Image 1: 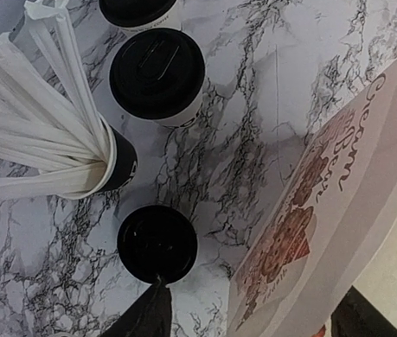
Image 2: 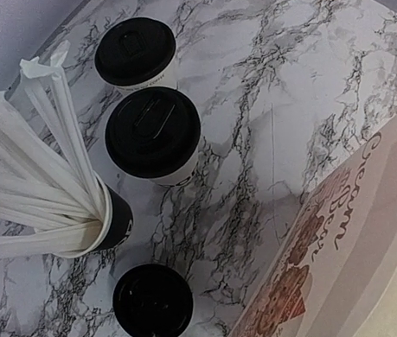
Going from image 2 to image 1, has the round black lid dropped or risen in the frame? risen
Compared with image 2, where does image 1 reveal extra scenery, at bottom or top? bottom
